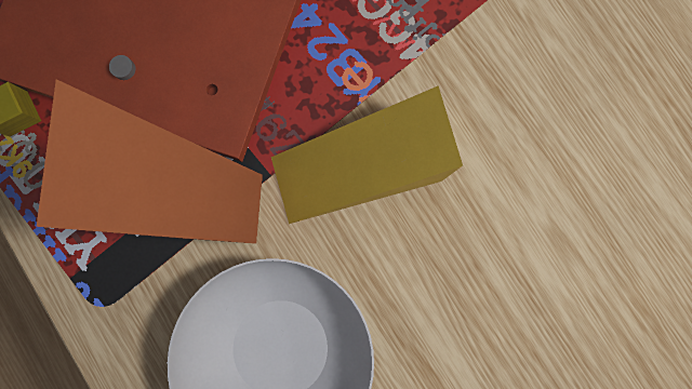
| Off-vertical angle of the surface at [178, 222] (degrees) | 10 deg |
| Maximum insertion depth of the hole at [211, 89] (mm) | 6 millimeters |
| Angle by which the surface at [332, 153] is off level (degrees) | 32 deg |
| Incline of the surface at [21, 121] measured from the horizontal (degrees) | 90 deg |
